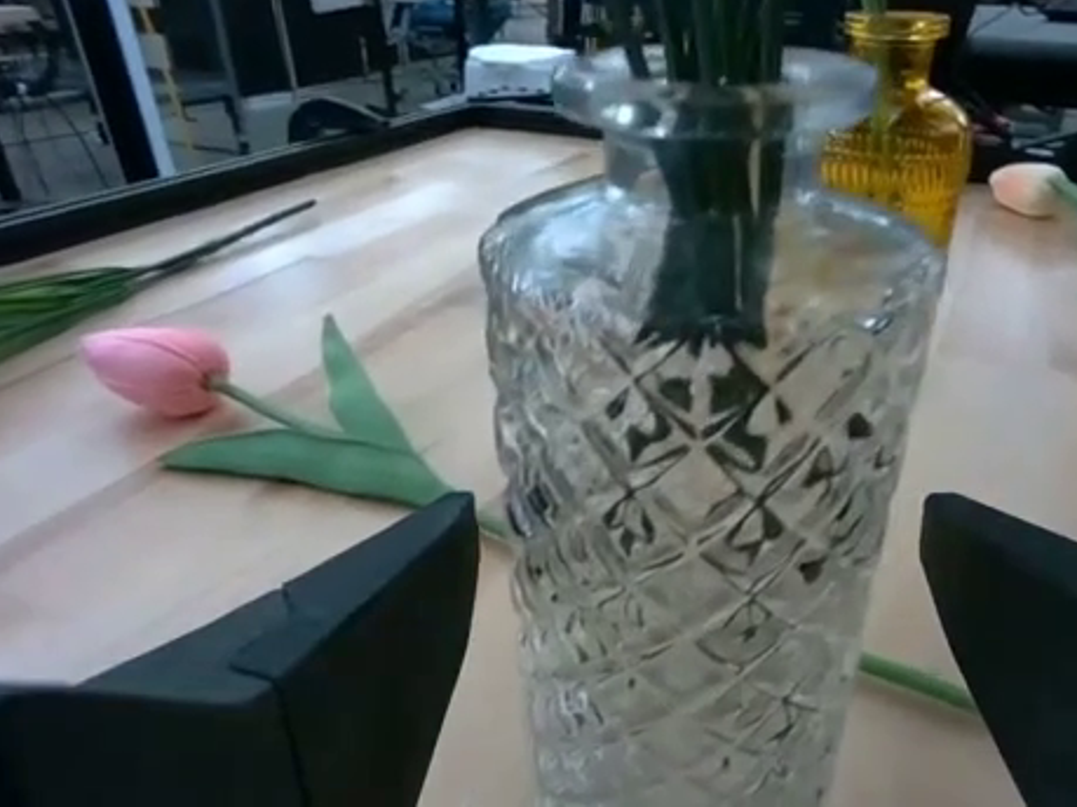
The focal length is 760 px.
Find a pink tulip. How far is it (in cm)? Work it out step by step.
Position in the image: (156, 364)
Edge pixels: (156, 329), (156, 411)
Apparent size = 411 - 329 = 82 px
True size ≈ 2.8 cm
Depth = focal length · true size / apparent size = 760 · 2.8 / 82 = 26.0 cm
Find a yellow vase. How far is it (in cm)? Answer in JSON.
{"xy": [897, 160], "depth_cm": 25.2}
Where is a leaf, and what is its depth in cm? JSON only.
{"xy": [350, 468], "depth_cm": 23.1}
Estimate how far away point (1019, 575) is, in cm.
8.3
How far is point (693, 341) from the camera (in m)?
0.08
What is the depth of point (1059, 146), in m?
0.53
